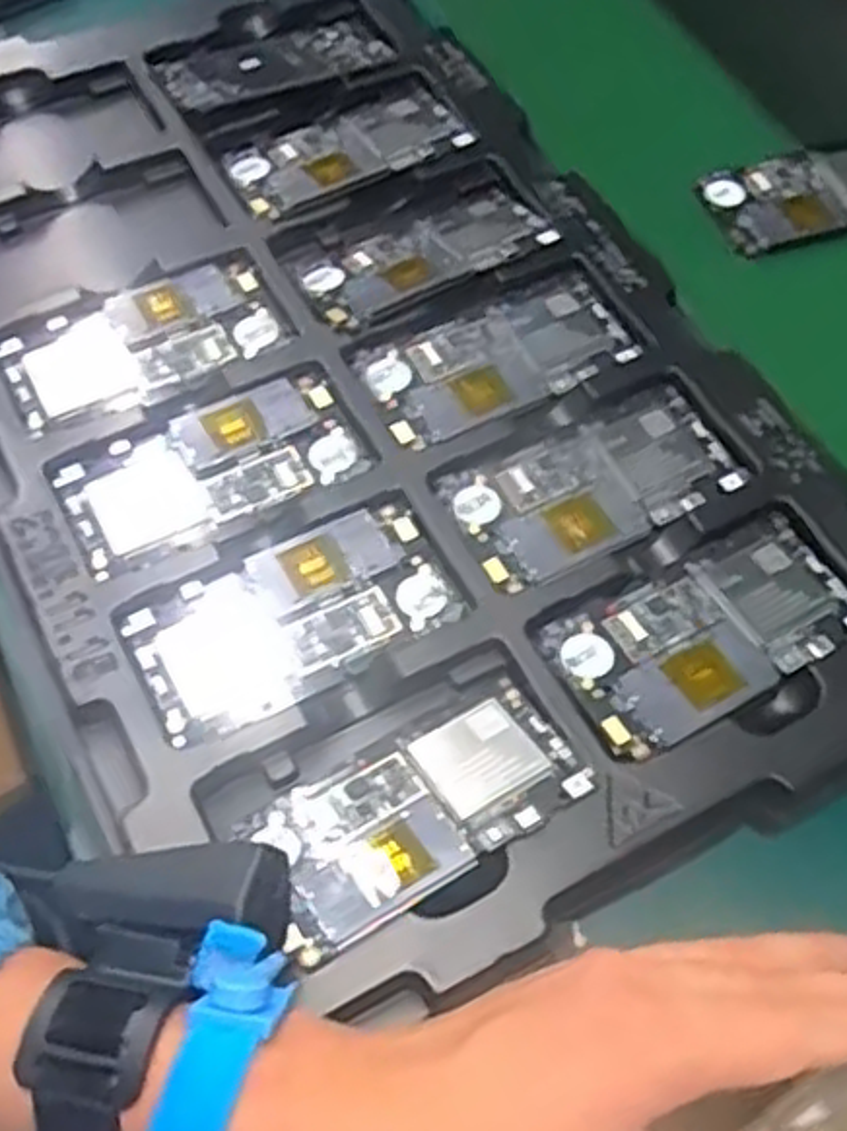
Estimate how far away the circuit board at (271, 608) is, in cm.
45.8
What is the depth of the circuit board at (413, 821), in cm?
41.2
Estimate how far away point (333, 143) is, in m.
0.60
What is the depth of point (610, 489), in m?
0.49
